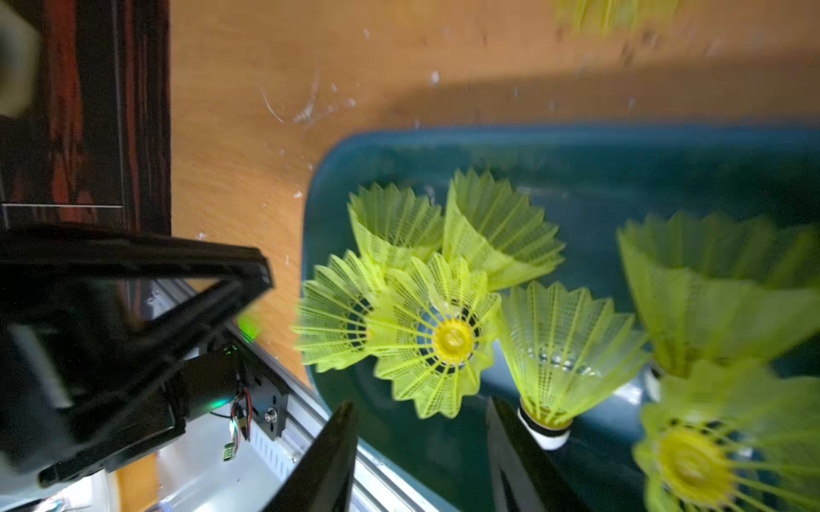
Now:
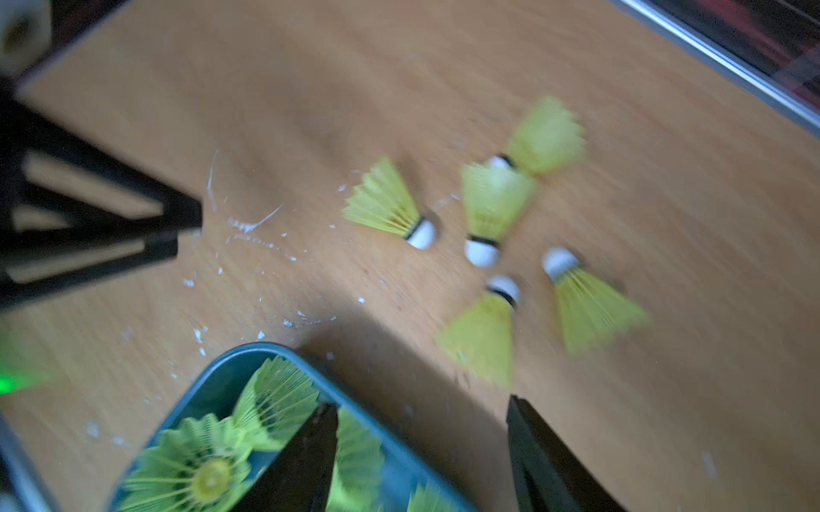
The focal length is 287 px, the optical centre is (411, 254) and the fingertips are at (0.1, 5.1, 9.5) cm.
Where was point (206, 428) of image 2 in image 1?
[341, 275]
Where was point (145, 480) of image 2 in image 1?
[313, 330]
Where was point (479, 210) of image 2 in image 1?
out of view
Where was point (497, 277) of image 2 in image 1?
out of view
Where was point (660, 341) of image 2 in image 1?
out of view
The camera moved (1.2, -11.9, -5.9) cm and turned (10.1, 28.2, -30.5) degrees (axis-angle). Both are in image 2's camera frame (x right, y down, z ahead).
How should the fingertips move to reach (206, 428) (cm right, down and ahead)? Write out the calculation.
Same point in image 1: (341, 275)
Lens distortion: small
With the camera's turn undone = (341, 275) rotated by (-10.1, -28.2, 30.5) degrees = (140, 242)
Shift in y = 242 - 428 = -186 px
Pixels from centre = 242 - 254 = -12 px
Depth = (focal length × move down - pixels from centre × move ahead) / shift = (287 × (-11.9) - (-12) × (-5.9)) / (-186) = (-3415.3 - 70.8) / (-186) = -3486.1 / (-186) = 18.7 cm
Right of the camera ≈ -13.4 cm
Down from the camera ≈ 10.5 cm
Offset = (right, down, depth) - fingertips = (-13.4, 10.5, 18.7) - (0.1, 5.1, 9.5) = (-13.5, 5.4, 9.2) cm
Is that point where the fingertips would close? no
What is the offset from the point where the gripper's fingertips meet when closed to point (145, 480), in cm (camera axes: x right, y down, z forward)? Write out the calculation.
Same point in image 1: (313, 330)
Lens distortion: small
With the camera's turn undone = (313, 330) rotated by (-10.1, -28.2, 30.5) degrees = (32, 289)
Shift in y = 289 - 480 = -191 px
Pixels from centre = 289 - 254 = 35 px
Depth = (focal length × move down - pixels from centre × move ahead) / shift = (287 × (-11.9) - 35 × (-5.9)) / (-191) = (-3415.3 - (-206.5)) / (-191) = -3208.8 / (-191) = 16.8 cm
Right of the camera ≈ -15.6 cm
Down from the camera ≈ 12.4 cm
Offset = (right, down, depth) - fingertips = (-15.6, 12.4, 16.8) - (0.1, 5.1, 9.5) = (-15.7, 7.3, 7.3) cm
Is that point where the fingertips would close? no
